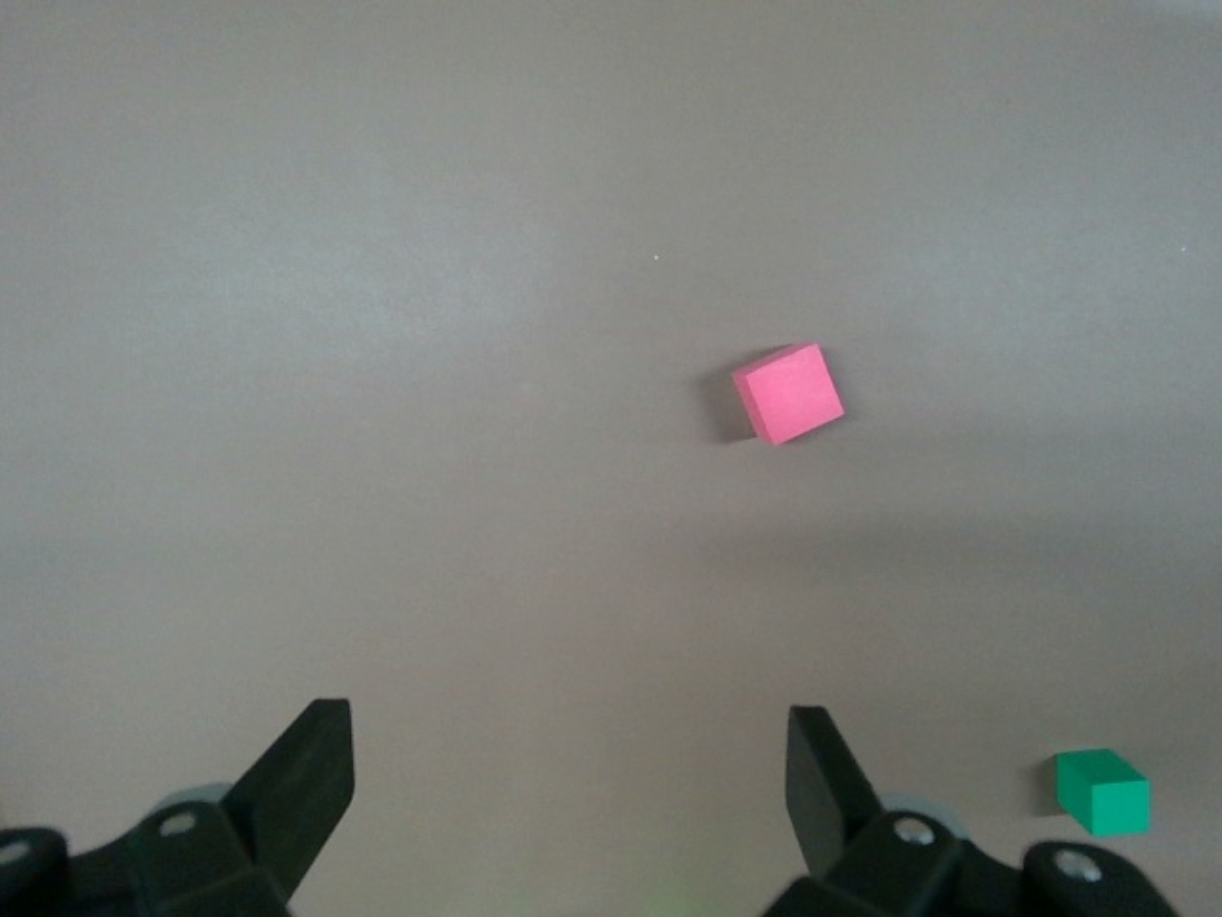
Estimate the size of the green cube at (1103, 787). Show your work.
Actual span ≈ 7.2 cm
Endpoints: (1103, 749), (1103, 835)
Span in pixels = 835 - 749 = 86 px
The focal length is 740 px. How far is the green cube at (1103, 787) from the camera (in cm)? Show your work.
Distance from the camera = focal length × actual span / span in pixels = 740 × 7.2 / 86 = 62.0 cm
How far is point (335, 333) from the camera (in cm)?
60.8
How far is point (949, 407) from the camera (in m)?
0.62
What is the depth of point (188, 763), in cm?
66.6
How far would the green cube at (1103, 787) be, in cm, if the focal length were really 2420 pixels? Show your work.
Distance from the camera = focal length × actual span / span in pixels = 2420 × 7.2 / 86 = 202.6 cm
